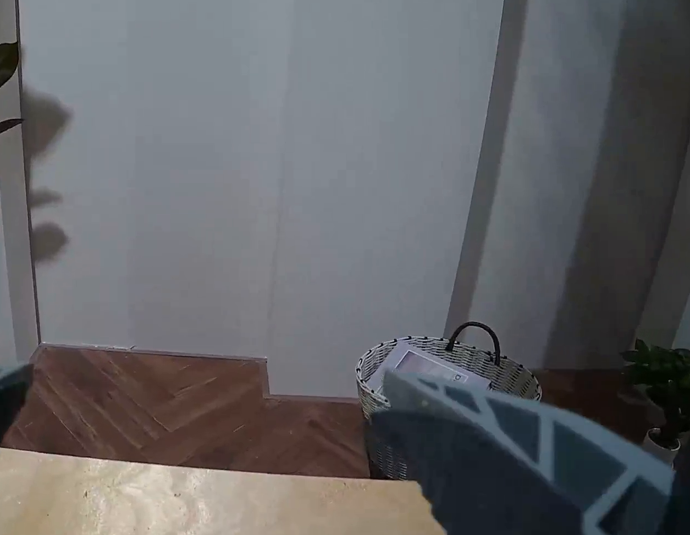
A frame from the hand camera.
Prompt: Does the point at (285, 345) lie beyond 10 feet of the camera?
Response: no

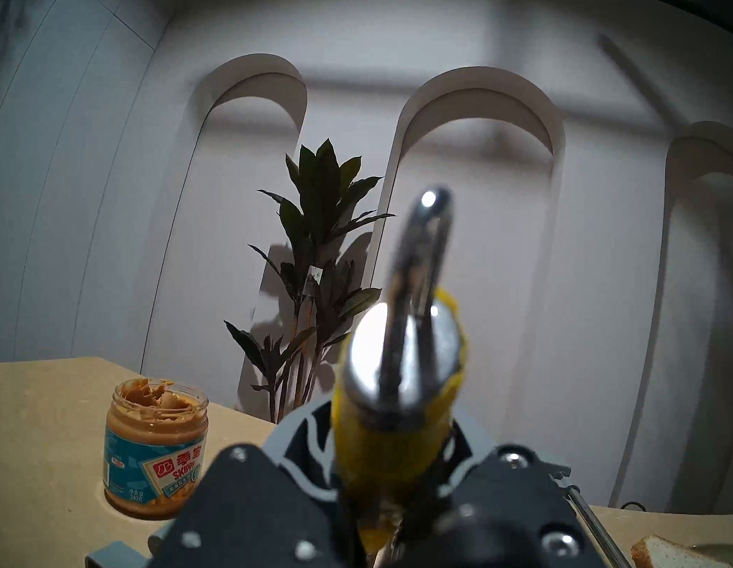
Prompt: Does the point at (713, 377) lie beyond 2.7 feet of the camera?
Response: yes

